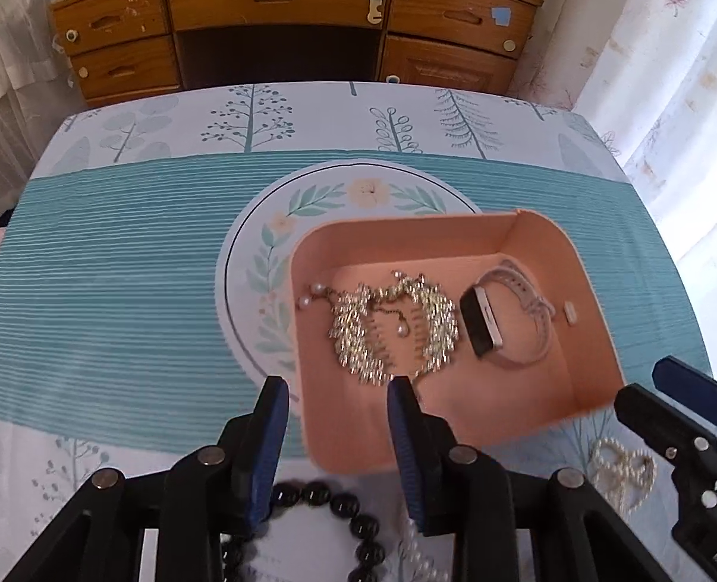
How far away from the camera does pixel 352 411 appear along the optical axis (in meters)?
0.206

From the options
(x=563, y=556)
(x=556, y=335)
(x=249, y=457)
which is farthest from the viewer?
(x=556, y=335)

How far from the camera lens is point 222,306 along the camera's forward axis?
230 mm

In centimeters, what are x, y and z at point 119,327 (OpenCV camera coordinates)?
(-16.3, 2.5, 21.2)

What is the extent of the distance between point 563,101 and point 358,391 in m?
0.823

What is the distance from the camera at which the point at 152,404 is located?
0.634 ft

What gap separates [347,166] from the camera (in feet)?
0.989

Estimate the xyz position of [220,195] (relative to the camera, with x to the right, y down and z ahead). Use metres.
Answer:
(-0.110, -0.077, 0.273)

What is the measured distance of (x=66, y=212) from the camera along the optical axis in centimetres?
25.0

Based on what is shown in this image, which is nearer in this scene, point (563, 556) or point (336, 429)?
point (563, 556)

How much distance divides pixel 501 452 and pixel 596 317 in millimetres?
105

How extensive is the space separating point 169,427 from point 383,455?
0.420ft

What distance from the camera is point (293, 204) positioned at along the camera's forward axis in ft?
0.905

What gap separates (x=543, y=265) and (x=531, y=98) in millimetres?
777

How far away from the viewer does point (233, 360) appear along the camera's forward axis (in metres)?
0.214

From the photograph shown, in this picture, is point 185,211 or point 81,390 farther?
point 185,211

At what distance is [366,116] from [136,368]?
0.306m

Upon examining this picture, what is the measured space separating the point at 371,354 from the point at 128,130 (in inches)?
13.31

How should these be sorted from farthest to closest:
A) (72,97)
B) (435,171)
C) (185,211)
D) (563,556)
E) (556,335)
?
(72,97) → (435,171) → (185,211) → (556,335) → (563,556)

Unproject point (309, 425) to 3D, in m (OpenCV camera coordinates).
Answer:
(-0.023, 0.063, 0.163)

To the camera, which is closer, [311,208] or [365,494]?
[365,494]

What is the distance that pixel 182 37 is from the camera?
67.8 cm

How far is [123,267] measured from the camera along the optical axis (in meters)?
0.233
